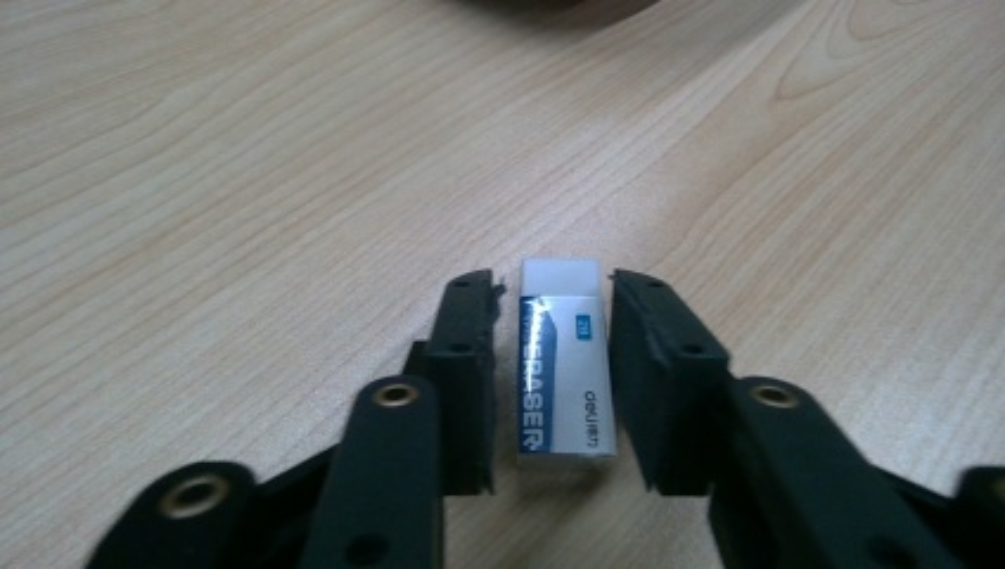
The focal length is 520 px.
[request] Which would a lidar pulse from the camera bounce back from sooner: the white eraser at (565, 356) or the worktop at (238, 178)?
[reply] the white eraser
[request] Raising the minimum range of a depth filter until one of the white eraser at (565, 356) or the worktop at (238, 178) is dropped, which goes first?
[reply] the white eraser
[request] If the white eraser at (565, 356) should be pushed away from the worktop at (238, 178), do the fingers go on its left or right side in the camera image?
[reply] left
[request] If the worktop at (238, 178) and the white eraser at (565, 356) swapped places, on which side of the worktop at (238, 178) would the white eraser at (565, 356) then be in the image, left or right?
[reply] left
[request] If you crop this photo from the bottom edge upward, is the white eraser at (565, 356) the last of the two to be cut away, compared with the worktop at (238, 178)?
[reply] no
